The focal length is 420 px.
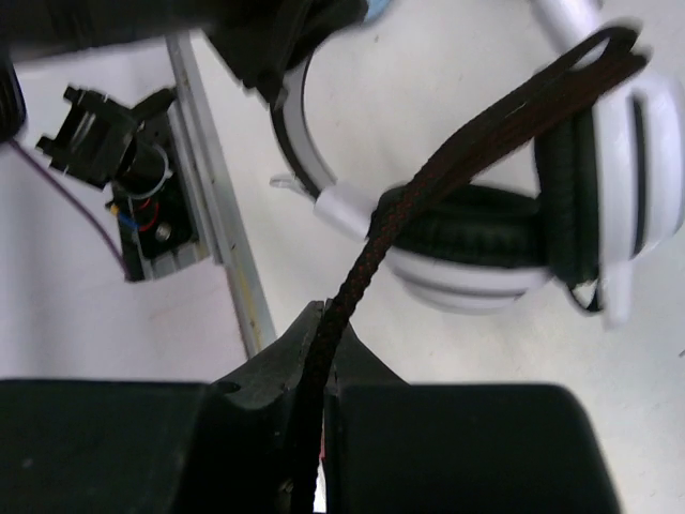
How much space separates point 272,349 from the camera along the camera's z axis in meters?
0.097

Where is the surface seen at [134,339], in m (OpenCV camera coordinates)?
(-0.232, 0.085, 0.462)

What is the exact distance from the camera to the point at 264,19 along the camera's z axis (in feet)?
0.504

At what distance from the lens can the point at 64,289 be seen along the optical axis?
50.8cm

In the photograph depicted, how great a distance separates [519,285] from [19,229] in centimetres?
62.8

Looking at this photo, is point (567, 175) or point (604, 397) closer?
point (567, 175)

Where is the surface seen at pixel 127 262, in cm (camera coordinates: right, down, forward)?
(-24.9, 0.0, 48.2)

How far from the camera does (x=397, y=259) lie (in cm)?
20.6

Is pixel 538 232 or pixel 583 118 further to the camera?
pixel 538 232

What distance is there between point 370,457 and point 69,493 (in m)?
0.021

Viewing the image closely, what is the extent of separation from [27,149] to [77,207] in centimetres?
13.9

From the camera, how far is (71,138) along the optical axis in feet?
1.176

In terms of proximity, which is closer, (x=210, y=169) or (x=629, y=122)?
(x=629, y=122)

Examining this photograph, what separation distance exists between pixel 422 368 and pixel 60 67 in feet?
2.097

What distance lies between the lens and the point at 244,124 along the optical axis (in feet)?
1.575

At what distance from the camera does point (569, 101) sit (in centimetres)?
15.5

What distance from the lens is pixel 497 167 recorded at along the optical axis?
389 mm

